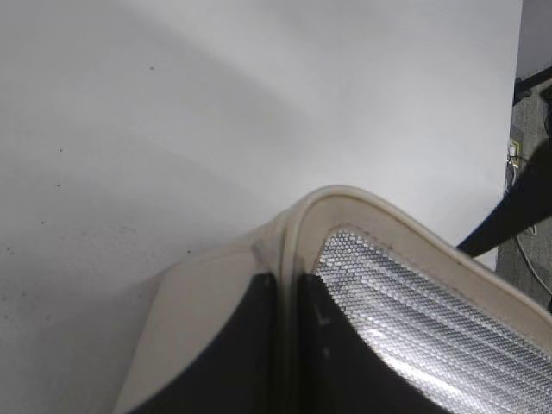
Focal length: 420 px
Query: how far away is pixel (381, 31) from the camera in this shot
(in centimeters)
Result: 37.3 centimeters
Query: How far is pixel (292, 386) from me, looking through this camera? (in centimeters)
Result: 9.8 centimeters
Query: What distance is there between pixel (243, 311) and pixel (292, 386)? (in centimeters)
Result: 2.1 centimeters
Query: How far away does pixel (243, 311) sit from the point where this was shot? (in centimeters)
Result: 9.5 centimeters
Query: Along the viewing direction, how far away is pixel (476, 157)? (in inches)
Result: 15.3 inches
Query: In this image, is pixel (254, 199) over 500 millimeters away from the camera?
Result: nope
